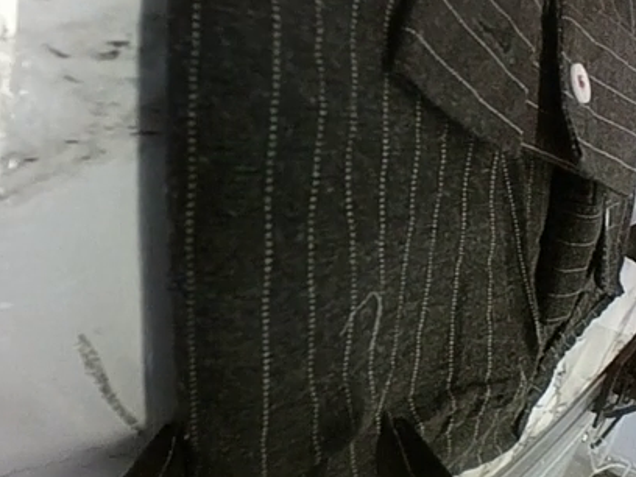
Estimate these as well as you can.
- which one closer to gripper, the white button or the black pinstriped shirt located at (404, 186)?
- the black pinstriped shirt
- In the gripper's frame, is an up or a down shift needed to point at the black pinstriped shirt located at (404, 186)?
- up
